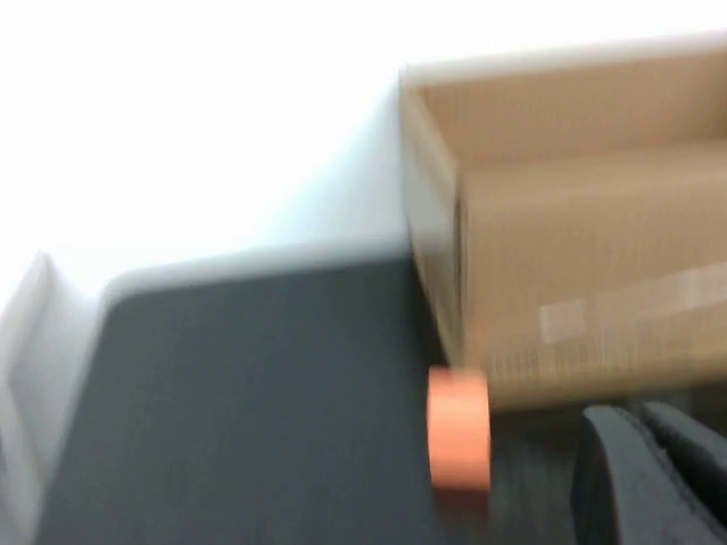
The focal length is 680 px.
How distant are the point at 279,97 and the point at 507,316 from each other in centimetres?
28.5

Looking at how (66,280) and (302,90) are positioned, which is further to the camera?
(66,280)

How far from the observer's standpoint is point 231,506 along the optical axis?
1.390 ft

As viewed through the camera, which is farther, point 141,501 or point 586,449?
point 141,501

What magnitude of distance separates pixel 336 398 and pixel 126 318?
0.22 m

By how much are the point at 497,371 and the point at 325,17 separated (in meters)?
0.31

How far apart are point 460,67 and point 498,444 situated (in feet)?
1.06

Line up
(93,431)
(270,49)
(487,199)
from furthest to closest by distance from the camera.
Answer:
(270,49) > (93,431) > (487,199)

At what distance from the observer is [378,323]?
0.57 meters

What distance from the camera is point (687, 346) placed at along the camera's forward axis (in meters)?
0.47

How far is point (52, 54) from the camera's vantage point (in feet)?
1.81

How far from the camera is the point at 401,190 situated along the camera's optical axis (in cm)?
64.7

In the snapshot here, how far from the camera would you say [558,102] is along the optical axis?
1.994 ft

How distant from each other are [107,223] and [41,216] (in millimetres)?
56

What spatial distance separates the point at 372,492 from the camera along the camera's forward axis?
0.42m

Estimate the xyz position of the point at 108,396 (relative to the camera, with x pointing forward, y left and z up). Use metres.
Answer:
(0.519, 0.192, -0.094)

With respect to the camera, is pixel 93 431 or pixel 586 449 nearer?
pixel 586 449

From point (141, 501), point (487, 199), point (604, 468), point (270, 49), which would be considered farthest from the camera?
point (270, 49)

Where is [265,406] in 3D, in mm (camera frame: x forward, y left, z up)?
(496, 71, -97)

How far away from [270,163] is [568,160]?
0.27m

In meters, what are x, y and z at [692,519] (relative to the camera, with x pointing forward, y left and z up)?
(0.078, -0.037, -0.028)

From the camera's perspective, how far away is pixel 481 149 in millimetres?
623

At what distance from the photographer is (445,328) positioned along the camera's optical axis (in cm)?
50.7
